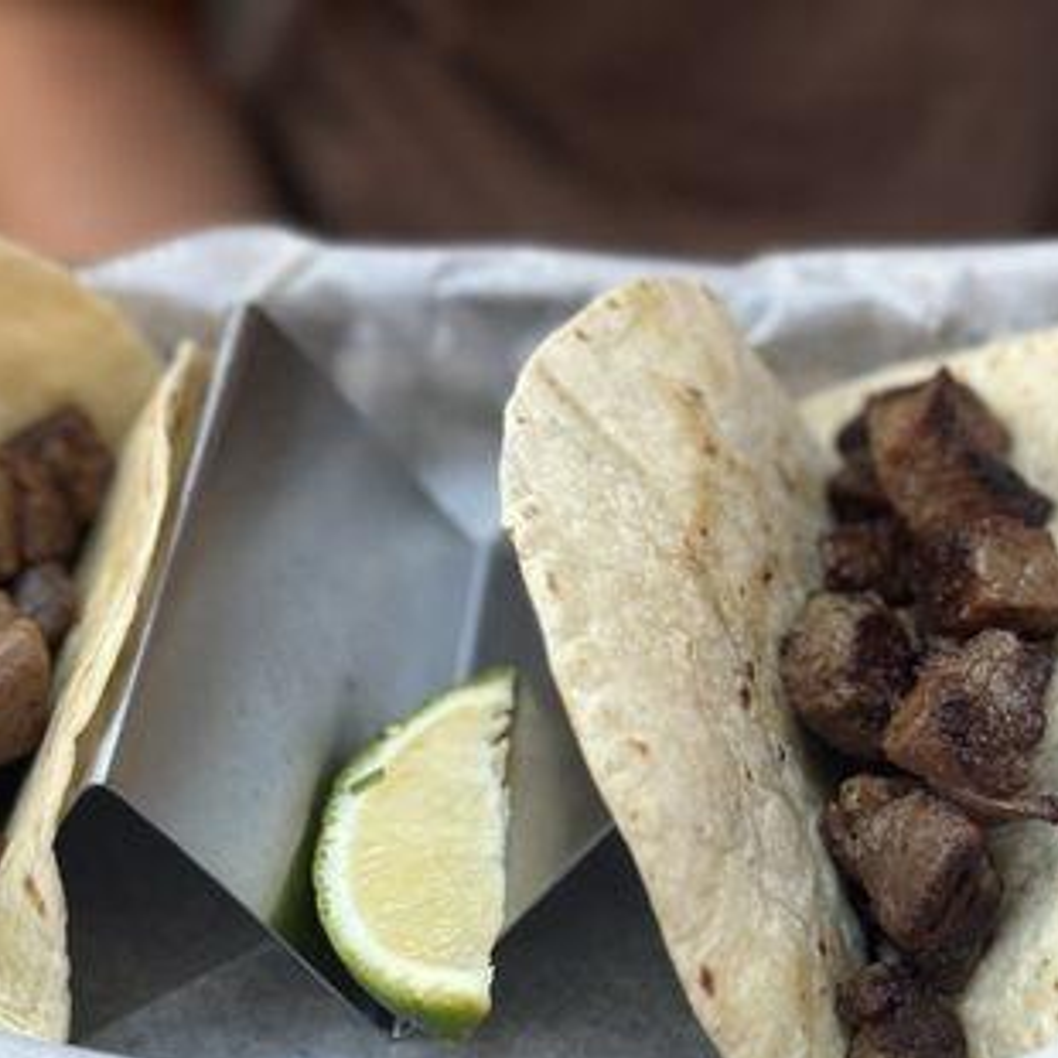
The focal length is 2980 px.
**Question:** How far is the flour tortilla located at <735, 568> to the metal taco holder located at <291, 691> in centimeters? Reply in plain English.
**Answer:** My estimate is 8.0 centimeters.

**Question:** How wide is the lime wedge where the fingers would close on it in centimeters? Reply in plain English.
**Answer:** 2.9 centimeters, roughly.

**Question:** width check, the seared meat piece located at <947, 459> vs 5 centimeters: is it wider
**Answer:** no

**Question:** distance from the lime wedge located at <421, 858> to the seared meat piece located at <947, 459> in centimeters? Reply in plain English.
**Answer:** I get 11.0 centimeters.

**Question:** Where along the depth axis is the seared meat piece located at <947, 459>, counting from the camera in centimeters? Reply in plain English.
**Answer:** It's roughly 49.2 centimeters from the lens.

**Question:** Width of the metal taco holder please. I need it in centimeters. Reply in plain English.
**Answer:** The metal taco holder: about 11.2 centimeters.

